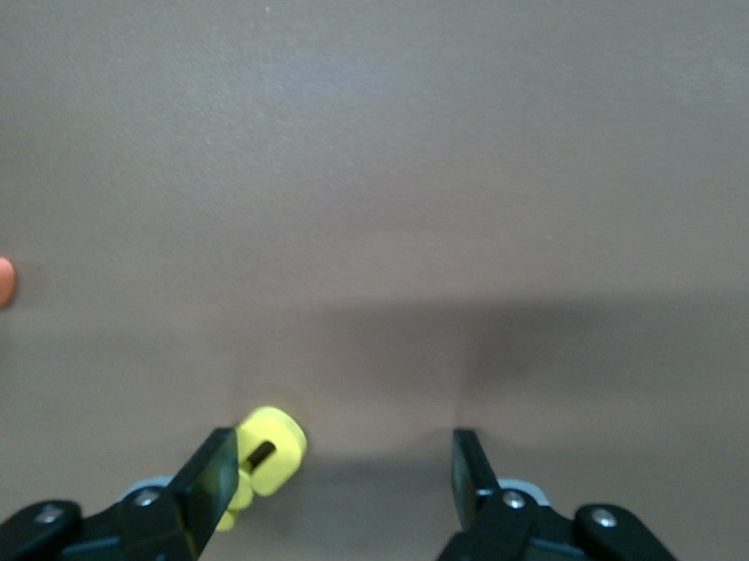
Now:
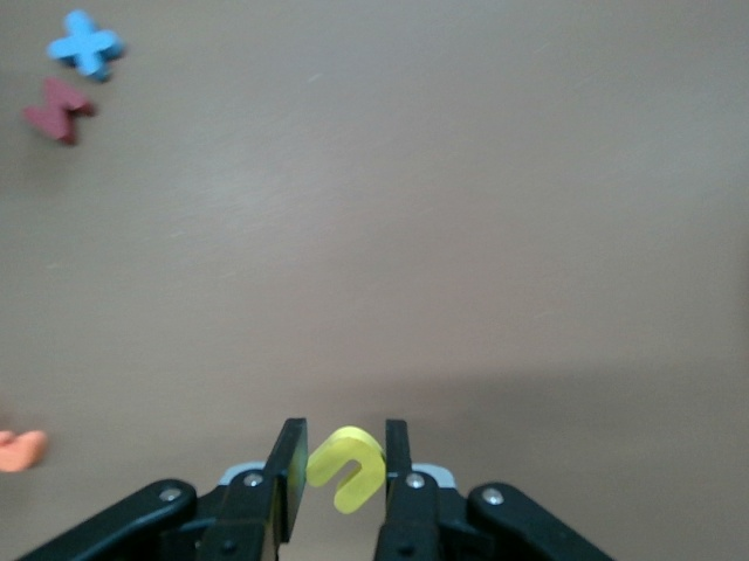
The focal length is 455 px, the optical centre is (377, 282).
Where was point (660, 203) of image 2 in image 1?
out of view
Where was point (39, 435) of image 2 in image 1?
[4, 263]
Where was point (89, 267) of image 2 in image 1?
[47, 0]
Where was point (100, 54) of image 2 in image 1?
out of view
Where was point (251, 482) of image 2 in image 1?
on the gripper
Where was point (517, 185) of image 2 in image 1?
out of view
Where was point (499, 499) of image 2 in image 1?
on the gripper
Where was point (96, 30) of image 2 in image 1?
out of view
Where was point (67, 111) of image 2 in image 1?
out of view
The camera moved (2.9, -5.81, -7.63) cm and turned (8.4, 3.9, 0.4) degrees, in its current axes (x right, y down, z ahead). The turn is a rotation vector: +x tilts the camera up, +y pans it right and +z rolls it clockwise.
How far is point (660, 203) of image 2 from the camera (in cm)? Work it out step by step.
Same point in image 1: out of view, so can't triangulate
Depth by eye ≈ 22.0 cm
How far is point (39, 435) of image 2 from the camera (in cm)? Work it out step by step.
Same point in image 1: (4, 263)
Lens distortion: small
With the camera's turn undone = (4, 263) rotated by (-8.4, -3.9, -0.4) degrees = (-53, 334)
Disparity in y = 334 - 435 = -101 px
Pixels from centre = 334 - 282 = 52 px
Depth = (focal length * move down - pixels from centre * move ahead) / disparity = (455 * (-5.81) - 52 * (-7.63)) / (-101) = (-2643.55 - (-396.76)) / (-101) = -2246.79 / (-101) = 22.2 cm
